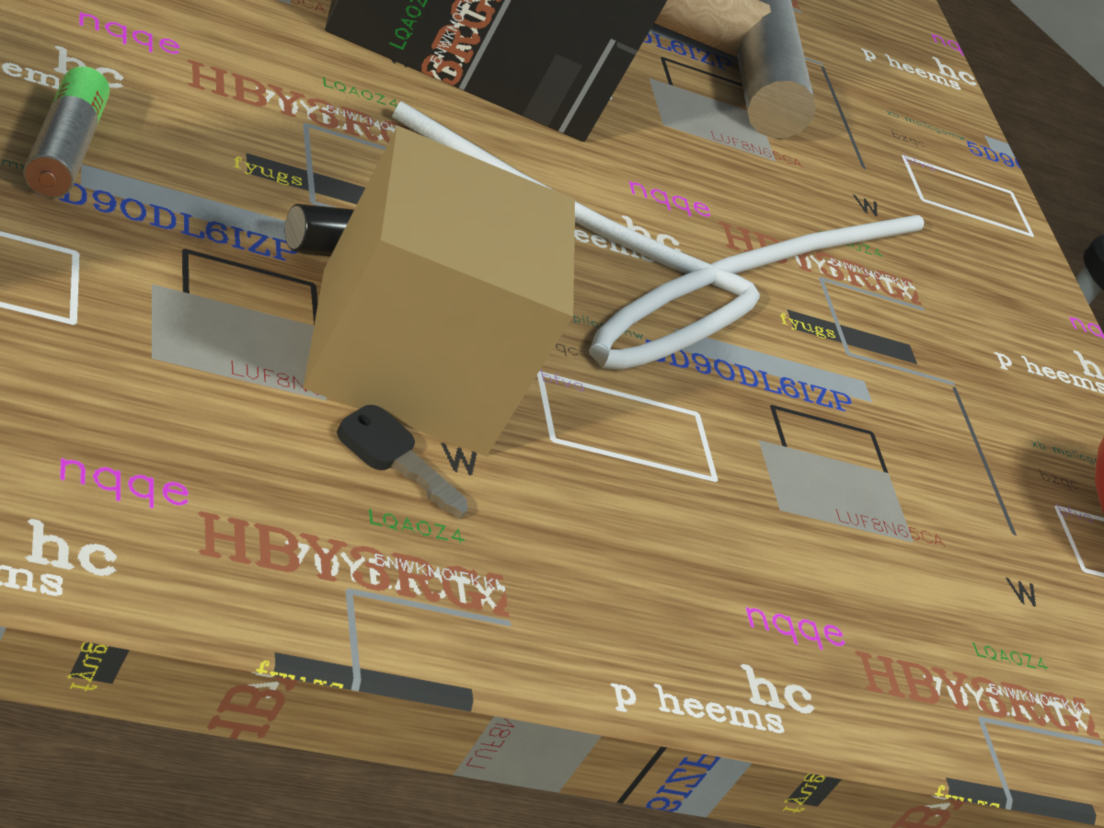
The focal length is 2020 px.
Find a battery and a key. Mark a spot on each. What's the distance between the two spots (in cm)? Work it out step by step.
Battery: at (66, 132), depth: about 57.6 cm
Key: at (396, 452), depth: about 55.9 cm
Gap across the image: about 13.2 cm
Depth gap = 57.6 - 55.9 = 1.7 cm
Straight-line distance = sqrt(gap across the image^2 + depth gap^2) = sqrt(13.2^2 + 1.7^2) = 13.3 cm
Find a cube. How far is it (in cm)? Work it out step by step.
Position in the image: (443, 293)
Edges: (396, 418), (500, 168)
Size in pixels = sqrt((500 - 396)^2 + (418 - 168)^2) = 271 px
Physical size: about 7.8 cm
Depth = focal length * physical size / size in pixels = 2020 * 7.8 / 271 = 58.1 cm
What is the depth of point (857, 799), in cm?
56.4
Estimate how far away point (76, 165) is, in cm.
57.3
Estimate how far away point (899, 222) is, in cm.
78.6
